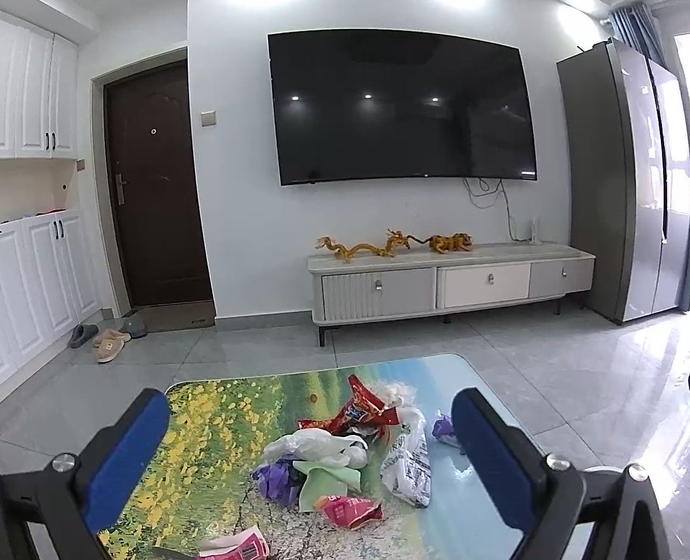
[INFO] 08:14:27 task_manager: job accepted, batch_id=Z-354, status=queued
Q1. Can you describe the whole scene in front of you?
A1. I'm facing a living room with a tiled floor, a big wall-mounted TV above a low cabinet, a dark door to the left and a tall fridge to the right. Close to me, between my two gripper fingers, is a table with a colourful picture on its surface and a pile of crumpled wrappers and bags on it. Some shoes are on the floor near the door.

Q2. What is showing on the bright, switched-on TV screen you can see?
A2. Nothing; the screen is dark.

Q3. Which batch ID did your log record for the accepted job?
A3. The batch ID in the log is Z-354.

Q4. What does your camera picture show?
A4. It shows a living room with crumpled wrappers on a colourful table between my gripper fingers, and a TV and cabinet beyond.

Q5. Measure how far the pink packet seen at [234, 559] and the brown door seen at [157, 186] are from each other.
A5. 2.63 metres

